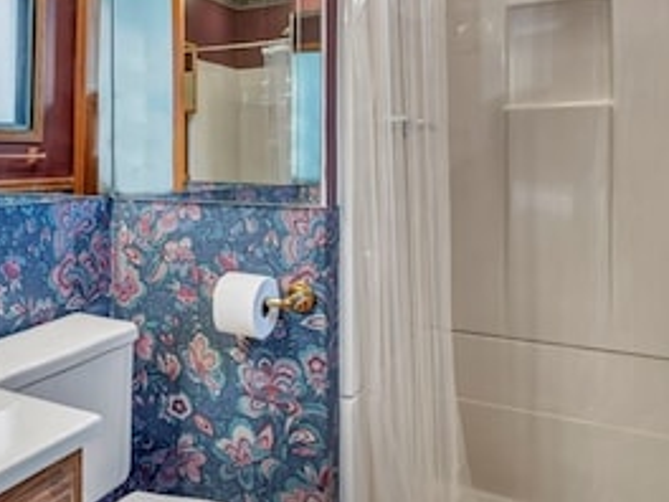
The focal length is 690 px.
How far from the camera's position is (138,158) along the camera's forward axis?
180 cm

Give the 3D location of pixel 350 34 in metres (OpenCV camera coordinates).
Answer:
(0.03, -0.52, 1.68)

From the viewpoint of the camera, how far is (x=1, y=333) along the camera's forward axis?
145cm

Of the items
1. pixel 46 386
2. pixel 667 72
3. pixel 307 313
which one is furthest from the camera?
pixel 667 72

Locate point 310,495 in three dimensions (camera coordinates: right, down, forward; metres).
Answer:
(-0.08, 0.58, 1.75)

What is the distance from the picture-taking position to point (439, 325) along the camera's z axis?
6.03 feet

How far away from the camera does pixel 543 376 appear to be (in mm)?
2340

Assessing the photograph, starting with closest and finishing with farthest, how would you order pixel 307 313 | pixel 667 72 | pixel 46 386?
pixel 46 386, pixel 307 313, pixel 667 72

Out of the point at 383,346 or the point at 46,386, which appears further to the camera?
the point at 383,346

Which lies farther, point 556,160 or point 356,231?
point 556,160

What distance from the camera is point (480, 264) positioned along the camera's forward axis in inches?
92.1

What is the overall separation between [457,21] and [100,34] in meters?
1.11

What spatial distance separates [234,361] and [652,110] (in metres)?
1.35

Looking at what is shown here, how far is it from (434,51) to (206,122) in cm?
58

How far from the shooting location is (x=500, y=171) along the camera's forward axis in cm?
229

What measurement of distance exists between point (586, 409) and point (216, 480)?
44.5 inches

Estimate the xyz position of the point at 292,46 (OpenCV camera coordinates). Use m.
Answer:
(-0.11, -0.49, 1.67)

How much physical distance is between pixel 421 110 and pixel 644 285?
0.89 meters

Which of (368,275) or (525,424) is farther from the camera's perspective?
(525,424)

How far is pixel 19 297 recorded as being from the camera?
4.93ft

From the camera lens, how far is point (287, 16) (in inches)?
65.6

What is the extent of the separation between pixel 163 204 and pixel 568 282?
1226mm

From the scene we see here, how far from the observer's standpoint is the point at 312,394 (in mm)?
1717
